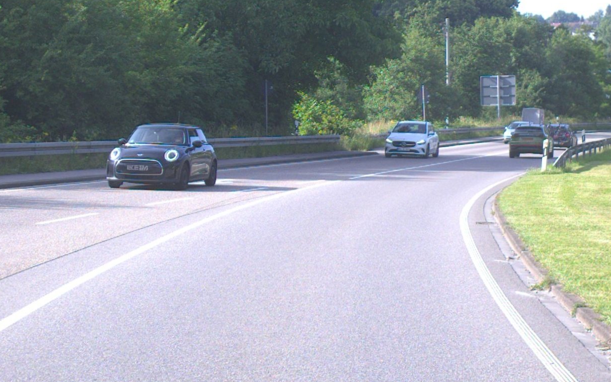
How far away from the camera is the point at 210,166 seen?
37752 mm

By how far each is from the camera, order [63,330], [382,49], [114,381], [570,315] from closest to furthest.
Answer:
1. [114,381]
2. [63,330]
3. [570,315]
4. [382,49]

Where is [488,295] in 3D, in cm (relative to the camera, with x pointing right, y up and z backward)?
(162, -92, -1520)

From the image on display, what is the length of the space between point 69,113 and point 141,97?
563 centimetres

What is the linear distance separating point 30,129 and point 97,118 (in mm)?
4955

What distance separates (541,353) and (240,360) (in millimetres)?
2024

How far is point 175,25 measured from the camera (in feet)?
177

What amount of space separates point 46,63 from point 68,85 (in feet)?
2.73

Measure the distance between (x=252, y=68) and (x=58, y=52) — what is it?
59.5 feet

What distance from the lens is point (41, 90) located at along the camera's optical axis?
45.5 m

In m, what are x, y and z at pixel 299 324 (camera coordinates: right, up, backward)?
(-0.04, -0.98, -12.86)

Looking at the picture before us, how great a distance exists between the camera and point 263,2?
63897 mm

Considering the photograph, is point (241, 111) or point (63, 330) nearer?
point (63, 330)

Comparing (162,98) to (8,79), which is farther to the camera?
(162,98)

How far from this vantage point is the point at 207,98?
191 ft

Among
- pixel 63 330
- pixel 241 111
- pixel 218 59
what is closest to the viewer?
pixel 63 330

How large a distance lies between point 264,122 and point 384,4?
883cm

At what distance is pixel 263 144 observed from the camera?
61.7m

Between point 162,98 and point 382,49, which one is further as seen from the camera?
point 382,49

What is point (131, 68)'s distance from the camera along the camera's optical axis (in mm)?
47708

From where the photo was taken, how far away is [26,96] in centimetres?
4759

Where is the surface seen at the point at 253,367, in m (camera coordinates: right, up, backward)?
(-0.32, -1.08, -10.62)

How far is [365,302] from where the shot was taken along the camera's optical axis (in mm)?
14532
